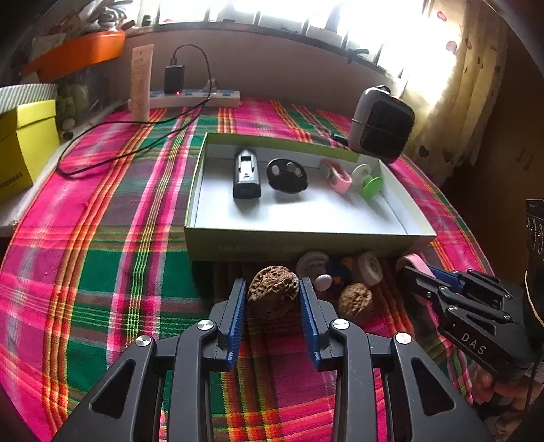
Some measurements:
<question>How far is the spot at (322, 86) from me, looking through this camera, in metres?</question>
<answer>Approximately 0.520 metres.</answer>
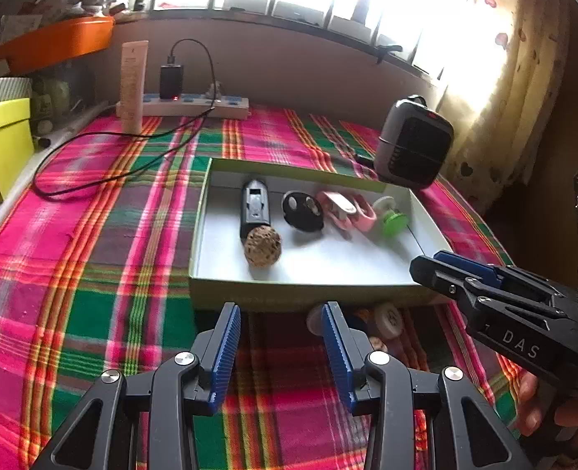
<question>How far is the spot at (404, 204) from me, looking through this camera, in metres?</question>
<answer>Approximately 0.303 metres.</answer>
